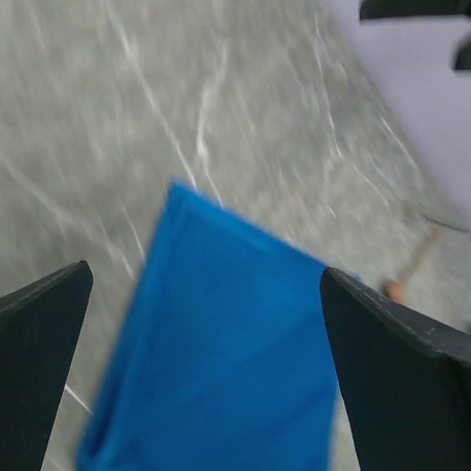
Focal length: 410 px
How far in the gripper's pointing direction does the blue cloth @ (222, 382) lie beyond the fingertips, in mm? 37
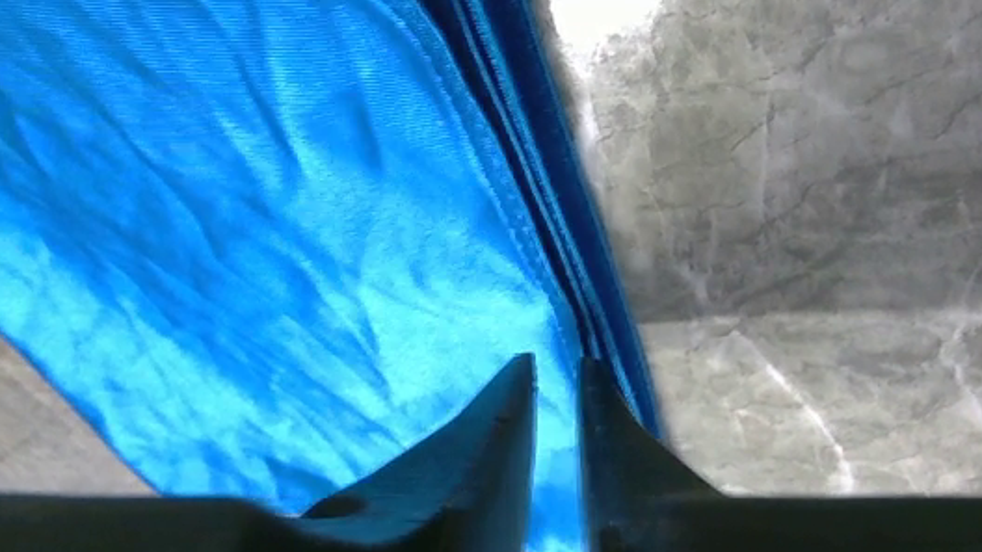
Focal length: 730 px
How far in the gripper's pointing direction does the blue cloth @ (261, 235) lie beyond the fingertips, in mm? 39
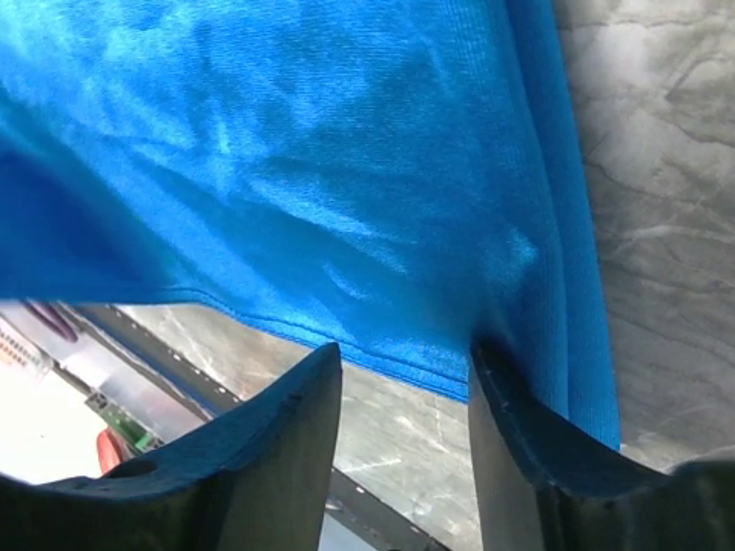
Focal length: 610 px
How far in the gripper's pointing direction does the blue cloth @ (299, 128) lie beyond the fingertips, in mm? 22
